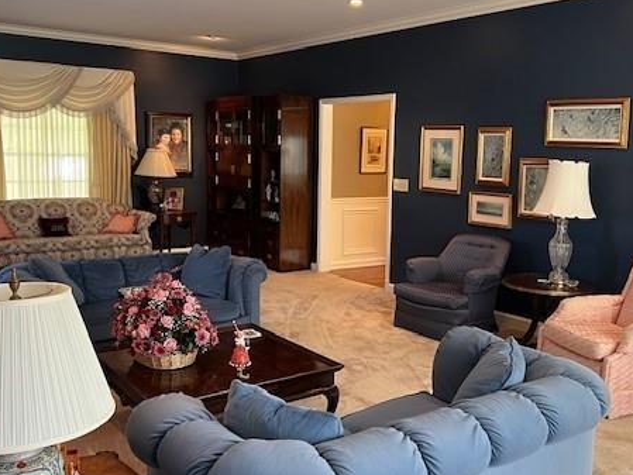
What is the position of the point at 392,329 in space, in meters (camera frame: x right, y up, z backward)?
(0.66, -0.80, -5.80)

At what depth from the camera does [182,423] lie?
6.73 feet

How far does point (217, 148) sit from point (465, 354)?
6824 mm

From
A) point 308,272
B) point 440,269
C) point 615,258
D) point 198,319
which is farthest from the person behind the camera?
point 308,272

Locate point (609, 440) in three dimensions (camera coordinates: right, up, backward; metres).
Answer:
(1.60, -1.11, -3.60)

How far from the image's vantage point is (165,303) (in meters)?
3.48

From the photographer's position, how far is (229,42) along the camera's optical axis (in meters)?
8.57

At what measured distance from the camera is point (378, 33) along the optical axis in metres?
7.16

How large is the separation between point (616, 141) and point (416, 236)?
2.44 metres

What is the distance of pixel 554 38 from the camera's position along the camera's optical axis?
213 inches

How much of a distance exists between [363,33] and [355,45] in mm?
213

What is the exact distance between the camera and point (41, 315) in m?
1.29

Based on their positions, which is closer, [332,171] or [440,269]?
[440,269]

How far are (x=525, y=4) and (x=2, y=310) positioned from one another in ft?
17.6

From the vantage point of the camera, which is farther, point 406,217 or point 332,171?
point 332,171

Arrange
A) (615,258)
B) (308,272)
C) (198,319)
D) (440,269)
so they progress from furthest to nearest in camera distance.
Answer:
(308,272) > (440,269) > (615,258) > (198,319)

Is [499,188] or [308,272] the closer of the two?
[499,188]

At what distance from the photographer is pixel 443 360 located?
9.96ft

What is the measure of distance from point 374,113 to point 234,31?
7.22ft

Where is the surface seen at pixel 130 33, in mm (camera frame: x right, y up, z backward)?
(-2245, 2472, -8084)

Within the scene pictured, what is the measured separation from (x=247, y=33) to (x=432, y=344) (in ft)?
14.5

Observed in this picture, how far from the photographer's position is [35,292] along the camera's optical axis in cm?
142

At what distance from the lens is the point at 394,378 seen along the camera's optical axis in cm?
454
